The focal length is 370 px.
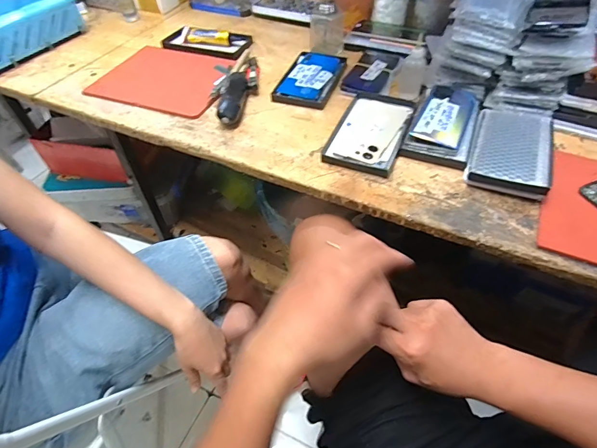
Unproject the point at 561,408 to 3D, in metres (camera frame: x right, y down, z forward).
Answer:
(0.230, 0.161, 0.328)

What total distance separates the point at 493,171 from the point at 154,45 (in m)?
0.689

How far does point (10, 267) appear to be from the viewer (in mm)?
526

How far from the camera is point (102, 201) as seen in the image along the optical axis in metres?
1.069

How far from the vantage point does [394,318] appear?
0.399 meters

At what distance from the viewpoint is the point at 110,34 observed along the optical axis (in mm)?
831

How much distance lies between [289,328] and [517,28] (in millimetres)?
544

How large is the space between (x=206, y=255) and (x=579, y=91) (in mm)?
611

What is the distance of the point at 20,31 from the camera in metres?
0.719

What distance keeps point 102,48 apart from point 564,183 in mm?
885

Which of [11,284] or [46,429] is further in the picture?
[11,284]

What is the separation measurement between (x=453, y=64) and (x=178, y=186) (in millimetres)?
813

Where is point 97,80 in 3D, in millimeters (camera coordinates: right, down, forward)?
(-379, -271, 709)

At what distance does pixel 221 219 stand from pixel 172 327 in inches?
29.24

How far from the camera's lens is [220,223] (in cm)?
123.7

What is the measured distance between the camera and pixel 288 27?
2.766 ft

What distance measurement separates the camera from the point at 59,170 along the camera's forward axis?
1025 mm

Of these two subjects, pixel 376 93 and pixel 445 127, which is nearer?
pixel 445 127

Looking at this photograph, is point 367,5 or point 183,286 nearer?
point 183,286

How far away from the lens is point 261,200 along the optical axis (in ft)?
2.815

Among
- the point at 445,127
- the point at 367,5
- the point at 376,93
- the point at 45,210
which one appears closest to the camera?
the point at 45,210

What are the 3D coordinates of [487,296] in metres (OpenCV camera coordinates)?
(0.509, 0.194, 1.008)

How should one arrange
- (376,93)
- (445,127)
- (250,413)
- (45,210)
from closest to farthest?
(250,413)
(45,210)
(445,127)
(376,93)
